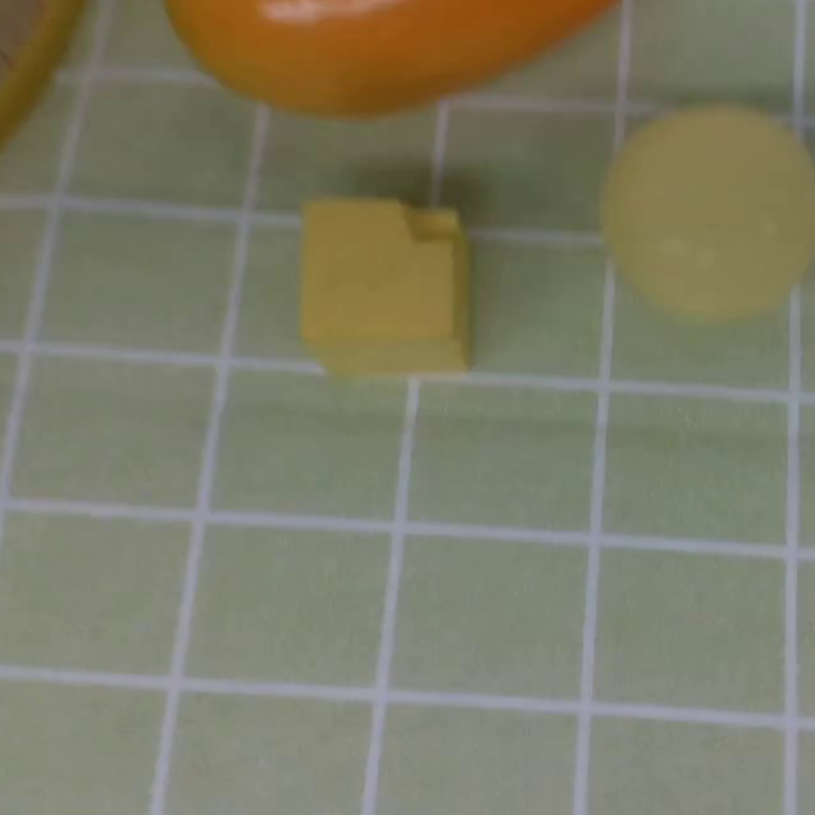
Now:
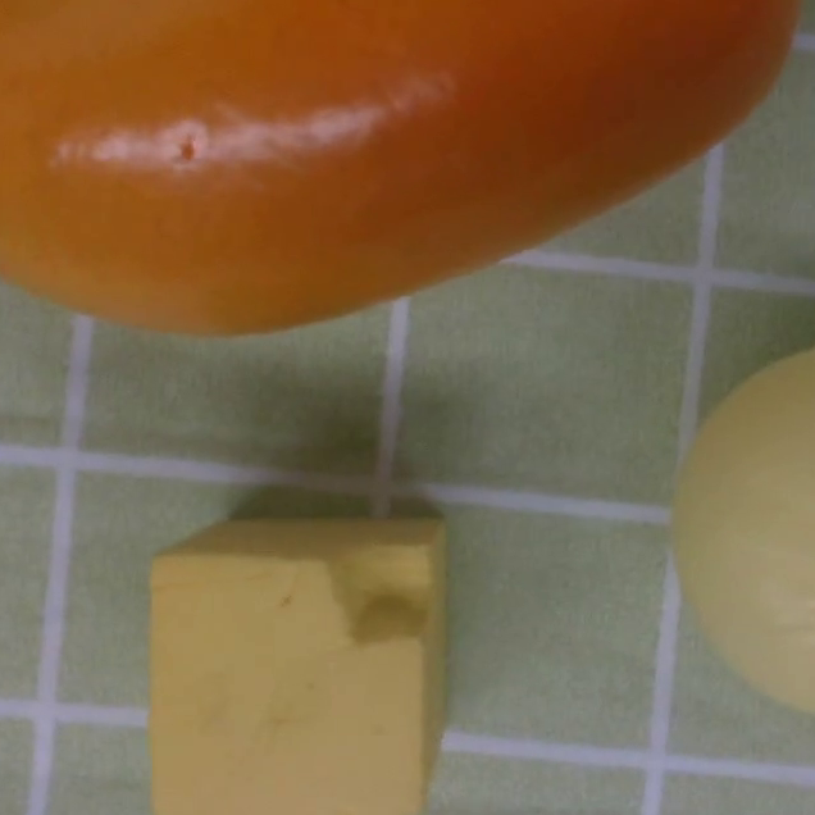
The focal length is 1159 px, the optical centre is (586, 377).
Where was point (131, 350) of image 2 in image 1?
[285, 158]
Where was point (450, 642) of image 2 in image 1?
[472, 317]
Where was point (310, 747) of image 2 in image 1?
[390, 296]
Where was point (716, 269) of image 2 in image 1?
[628, 104]
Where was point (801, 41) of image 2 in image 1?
out of view
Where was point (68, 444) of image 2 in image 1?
[246, 208]
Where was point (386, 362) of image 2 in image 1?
[434, 160]
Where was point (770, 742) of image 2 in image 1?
[675, 373]
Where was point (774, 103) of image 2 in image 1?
[660, 15]
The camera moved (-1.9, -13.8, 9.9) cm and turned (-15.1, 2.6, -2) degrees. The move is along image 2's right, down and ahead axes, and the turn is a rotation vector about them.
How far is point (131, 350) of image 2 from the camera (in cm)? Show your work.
In image 1: (285, 158)
Lens distortion: small
With the camera's turn undone = (285, 158) rotated by (15.1, -2.6, 2) degrees = (211, -202)
Shift in y = -202 - 350 = -552 px
Pixels from centre = -202 - 377 = -579 px
Depth = (focal length * move down - pixels from centre * move ahead) / shift = (1159 * (-13.8) - (-579) * 9.9) / (-552) = (-15994.2 - (-5732.1)) / (-552) = -10262.1 / (-552) = 18.6 cm
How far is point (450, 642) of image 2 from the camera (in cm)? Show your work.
In image 1: (472, 317)
Lens distortion: small
With the camera's turn undone = (472, 317) rotated by (15.1, -2.6, 2) degrees = (419, -8)
Shift in y = -8 - 642 = -650 px
Pixels from centre = -8 - 377 = -385 px
Depth = (focal length * move down - pixels from centre * move ahead) / shift = (1159 * (-13.8) - (-385) * 9.9) / (-650) = (-15994.2 - (-3811.5)) / (-650) = -12182.7 / (-650) = 18.7 cm
